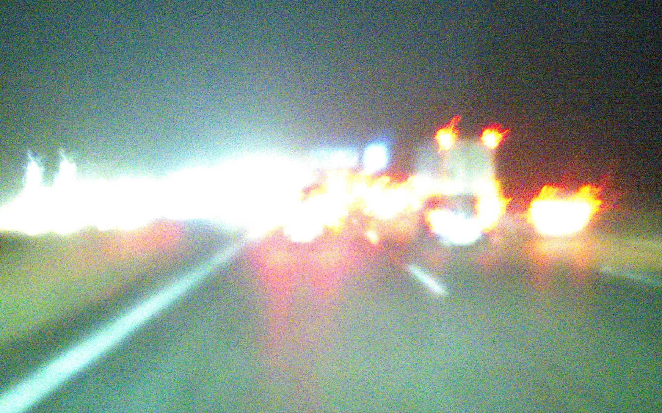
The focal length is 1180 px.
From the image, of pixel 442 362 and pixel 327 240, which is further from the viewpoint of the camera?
pixel 327 240

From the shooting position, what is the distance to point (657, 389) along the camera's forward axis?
8.91 meters

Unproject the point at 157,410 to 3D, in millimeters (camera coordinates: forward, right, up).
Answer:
(8125, -1178, -1423)

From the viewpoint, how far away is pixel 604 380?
949cm

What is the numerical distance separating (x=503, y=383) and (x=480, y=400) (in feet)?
2.89

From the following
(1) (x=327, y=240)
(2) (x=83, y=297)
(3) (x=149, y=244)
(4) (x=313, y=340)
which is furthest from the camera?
(1) (x=327, y=240)

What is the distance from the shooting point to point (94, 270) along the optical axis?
53.5 feet

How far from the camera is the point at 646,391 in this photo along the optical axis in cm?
900

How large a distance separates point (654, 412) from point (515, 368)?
2.06 m

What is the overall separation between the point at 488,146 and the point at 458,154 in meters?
1.49

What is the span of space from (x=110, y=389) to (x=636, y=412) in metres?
3.84

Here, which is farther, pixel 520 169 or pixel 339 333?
pixel 520 169

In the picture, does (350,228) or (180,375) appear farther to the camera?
(350,228)

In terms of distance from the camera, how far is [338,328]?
504 inches

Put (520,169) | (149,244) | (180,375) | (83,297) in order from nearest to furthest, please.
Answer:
(180,375) < (83,297) < (149,244) < (520,169)

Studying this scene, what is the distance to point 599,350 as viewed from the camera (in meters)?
11.3

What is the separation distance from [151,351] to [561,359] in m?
3.76

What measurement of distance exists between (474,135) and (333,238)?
1144 inches

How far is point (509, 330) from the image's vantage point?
12.4 metres

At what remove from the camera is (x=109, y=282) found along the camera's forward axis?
56.9 ft

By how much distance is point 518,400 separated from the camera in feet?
28.3

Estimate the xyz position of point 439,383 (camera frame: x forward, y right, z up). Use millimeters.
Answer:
(9239, 865, -1411)

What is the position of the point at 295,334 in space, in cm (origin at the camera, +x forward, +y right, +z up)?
(1253, -36, -139)
